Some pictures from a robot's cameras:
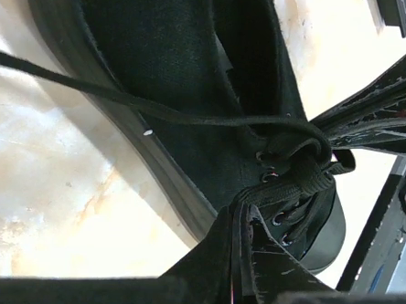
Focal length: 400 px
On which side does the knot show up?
right
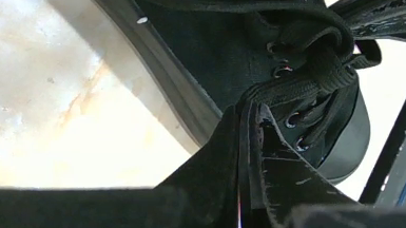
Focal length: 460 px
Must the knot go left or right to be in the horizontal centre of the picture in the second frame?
left
